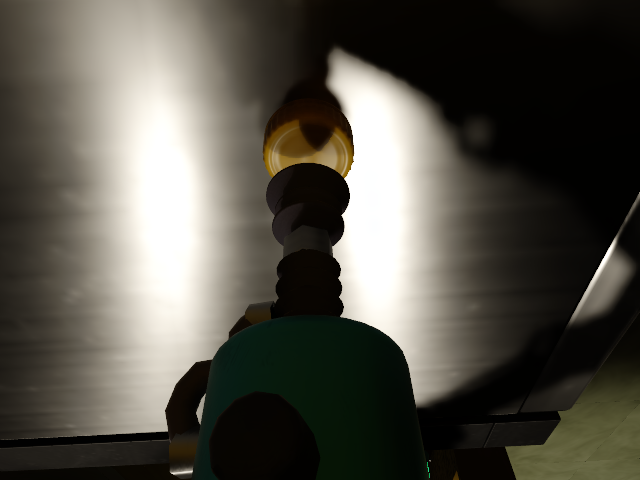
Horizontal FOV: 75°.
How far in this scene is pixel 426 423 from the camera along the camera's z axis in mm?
315

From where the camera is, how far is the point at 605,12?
12.3 centimetres

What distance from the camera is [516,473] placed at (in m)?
2.79

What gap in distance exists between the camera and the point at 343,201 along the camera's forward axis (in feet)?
0.40

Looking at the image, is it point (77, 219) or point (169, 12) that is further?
point (77, 219)

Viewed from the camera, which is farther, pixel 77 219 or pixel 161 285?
pixel 161 285

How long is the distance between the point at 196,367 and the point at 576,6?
0.470ft

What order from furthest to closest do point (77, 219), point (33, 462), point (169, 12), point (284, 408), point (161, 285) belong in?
point (33, 462), point (161, 285), point (77, 219), point (169, 12), point (284, 408)

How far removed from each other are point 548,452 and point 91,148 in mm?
3143

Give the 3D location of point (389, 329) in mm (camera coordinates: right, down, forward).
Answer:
(38, 48, 225)

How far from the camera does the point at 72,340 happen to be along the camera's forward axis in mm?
225

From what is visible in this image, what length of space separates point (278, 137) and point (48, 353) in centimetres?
19.5

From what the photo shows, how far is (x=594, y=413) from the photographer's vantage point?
87.83 inches

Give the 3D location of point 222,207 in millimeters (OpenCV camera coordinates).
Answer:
(-39, -13, 168)

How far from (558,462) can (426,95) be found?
3.30 meters

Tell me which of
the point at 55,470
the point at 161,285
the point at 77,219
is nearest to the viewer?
the point at 77,219

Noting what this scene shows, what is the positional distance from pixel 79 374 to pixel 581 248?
0.912 feet

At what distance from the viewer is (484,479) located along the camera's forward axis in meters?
1.87

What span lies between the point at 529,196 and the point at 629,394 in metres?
2.56

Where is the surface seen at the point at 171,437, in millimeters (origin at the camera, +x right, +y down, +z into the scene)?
(-29, 38, 80)

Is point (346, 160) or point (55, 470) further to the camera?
point (55, 470)

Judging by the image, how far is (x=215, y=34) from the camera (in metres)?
0.12

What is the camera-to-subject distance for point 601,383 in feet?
6.63
